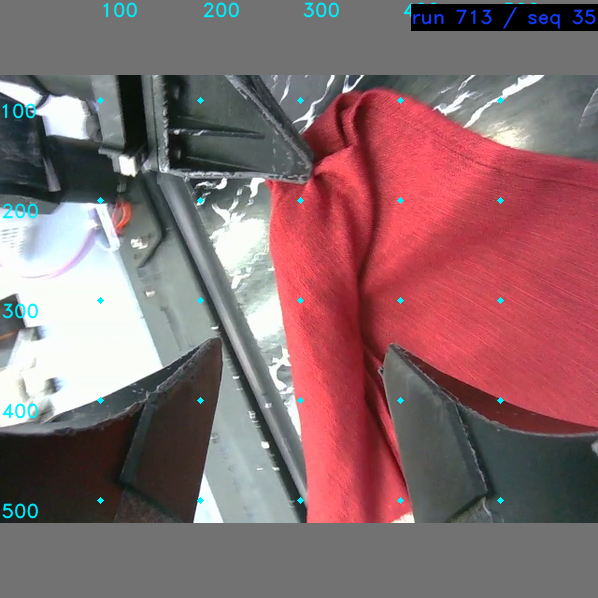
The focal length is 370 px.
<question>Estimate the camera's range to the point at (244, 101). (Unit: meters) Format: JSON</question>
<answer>{"result_m": 0.173}</answer>
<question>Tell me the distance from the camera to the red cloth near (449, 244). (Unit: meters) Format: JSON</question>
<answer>{"result_m": 0.186}</answer>
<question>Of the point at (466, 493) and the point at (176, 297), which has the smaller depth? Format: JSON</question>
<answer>{"result": "point at (466, 493)"}</answer>
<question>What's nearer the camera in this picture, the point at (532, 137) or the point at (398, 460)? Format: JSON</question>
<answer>{"result": "point at (532, 137)"}</answer>
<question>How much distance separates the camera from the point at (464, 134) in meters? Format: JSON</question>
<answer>{"result_m": 0.171}</answer>
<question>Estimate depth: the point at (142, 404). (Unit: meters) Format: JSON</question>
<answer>{"result_m": 0.084}</answer>
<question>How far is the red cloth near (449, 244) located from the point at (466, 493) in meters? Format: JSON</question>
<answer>{"result_m": 0.139}</answer>
